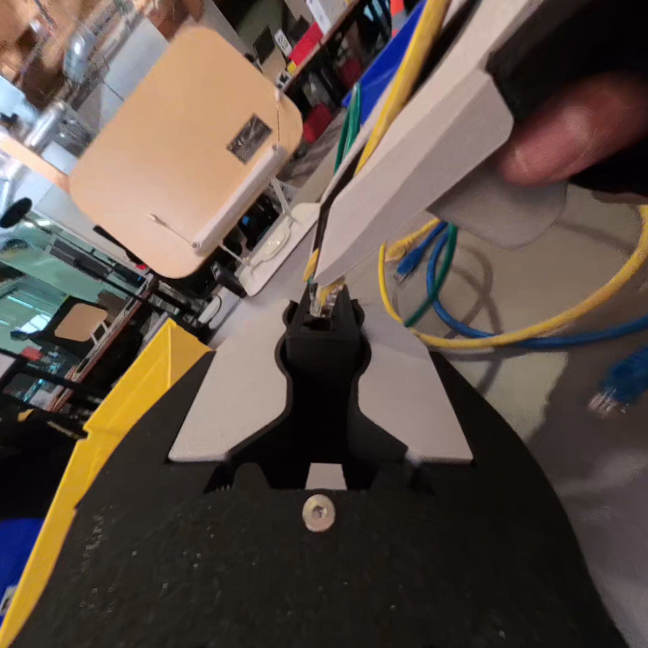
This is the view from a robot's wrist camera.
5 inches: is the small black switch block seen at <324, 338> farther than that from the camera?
No
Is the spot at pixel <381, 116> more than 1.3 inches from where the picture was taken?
Yes
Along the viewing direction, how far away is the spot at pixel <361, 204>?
Somewhere near 3.0 inches.
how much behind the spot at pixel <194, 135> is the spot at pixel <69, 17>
127.1 inches more distance.
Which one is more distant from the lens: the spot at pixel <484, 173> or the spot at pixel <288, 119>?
The spot at pixel <288, 119> is the more distant one.
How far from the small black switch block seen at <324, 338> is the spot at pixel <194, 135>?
Best guess: 19.3 inches.
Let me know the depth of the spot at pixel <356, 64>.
It's about 158.5 inches away.
